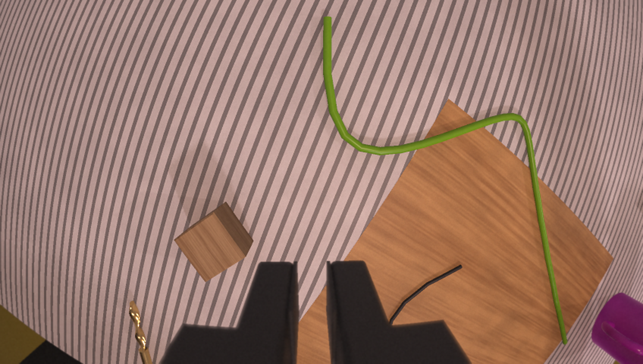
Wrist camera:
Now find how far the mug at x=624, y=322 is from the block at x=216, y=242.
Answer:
Approx. 42.7 centimeters.
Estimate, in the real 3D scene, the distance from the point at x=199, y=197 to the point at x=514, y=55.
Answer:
Approx. 27.8 centimeters.
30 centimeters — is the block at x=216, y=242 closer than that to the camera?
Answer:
Yes.
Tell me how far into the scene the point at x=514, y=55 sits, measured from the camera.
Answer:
Approx. 22.8 centimeters.
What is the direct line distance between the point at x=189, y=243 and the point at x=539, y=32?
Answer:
Approx. 33.1 centimeters.
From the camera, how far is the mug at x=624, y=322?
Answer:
Approx. 23.1 centimeters.
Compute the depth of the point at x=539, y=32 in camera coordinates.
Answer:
Approx. 22.6 centimeters.
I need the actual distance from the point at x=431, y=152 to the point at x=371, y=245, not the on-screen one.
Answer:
Approx. 8.4 centimeters.
